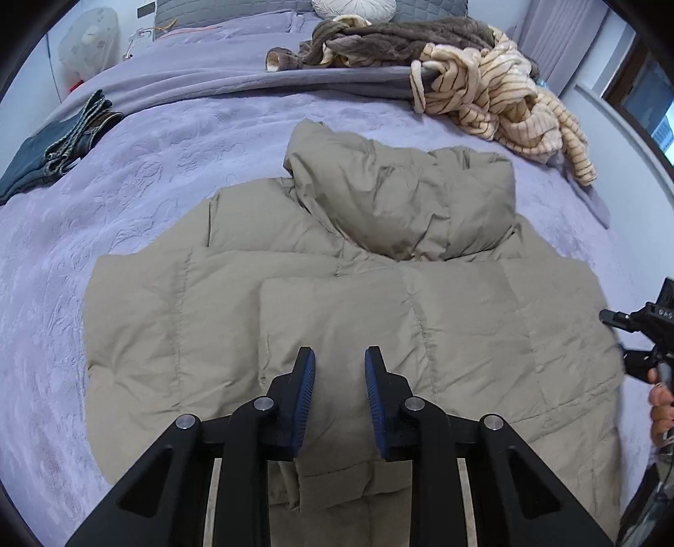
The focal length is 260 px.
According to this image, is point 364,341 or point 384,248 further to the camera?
point 384,248

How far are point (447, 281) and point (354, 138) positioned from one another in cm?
16.1

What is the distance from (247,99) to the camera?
328 mm

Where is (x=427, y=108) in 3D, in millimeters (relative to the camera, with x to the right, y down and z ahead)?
(172, -338, 387)

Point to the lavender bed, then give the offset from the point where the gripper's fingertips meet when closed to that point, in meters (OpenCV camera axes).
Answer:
(126, 202), offset (-0.234, -0.129, 0.076)

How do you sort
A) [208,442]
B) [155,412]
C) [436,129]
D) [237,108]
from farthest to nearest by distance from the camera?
[436,129] → [237,108] → [155,412] → [208,442]

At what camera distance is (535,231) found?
0.774 ft

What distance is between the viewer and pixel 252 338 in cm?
14.6

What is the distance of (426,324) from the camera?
157 mm

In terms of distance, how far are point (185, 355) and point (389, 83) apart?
0.51 m

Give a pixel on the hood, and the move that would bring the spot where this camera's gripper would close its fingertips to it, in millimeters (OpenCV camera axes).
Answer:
(400, 197), offset (50, -104, 59)

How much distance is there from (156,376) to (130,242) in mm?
145

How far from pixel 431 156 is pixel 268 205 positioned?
18.8 cm

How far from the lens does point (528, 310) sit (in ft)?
0.56

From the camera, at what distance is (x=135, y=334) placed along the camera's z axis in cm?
13.2

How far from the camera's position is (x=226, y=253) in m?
0.17

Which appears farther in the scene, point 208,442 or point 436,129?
point 436,129

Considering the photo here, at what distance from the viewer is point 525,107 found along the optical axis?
324mm

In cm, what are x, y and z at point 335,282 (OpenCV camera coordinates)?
(-0.1, -0.3, 16.1)
